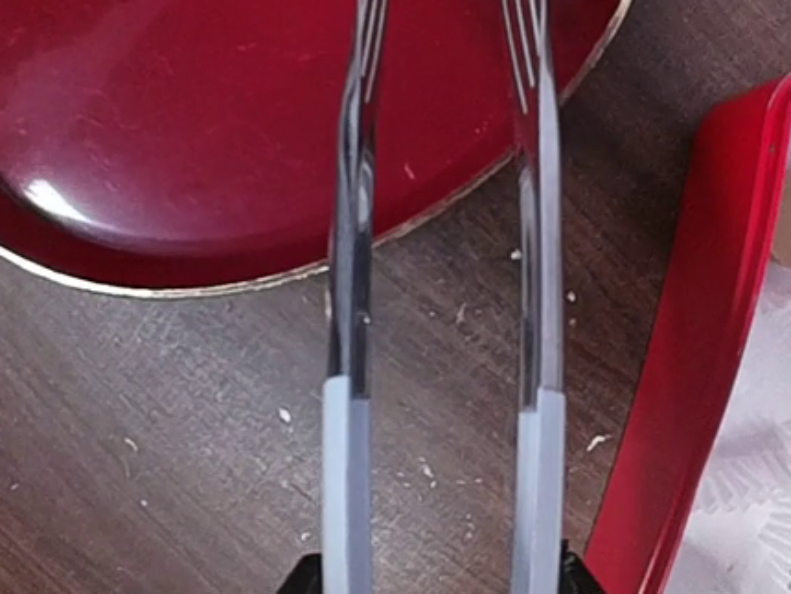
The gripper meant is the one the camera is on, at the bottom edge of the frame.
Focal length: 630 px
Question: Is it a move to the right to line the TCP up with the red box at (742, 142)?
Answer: yes

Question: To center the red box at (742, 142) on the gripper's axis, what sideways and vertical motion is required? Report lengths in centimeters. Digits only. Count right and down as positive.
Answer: [7.9, -5.3]

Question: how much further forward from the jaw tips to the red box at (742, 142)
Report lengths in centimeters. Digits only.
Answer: 8.3

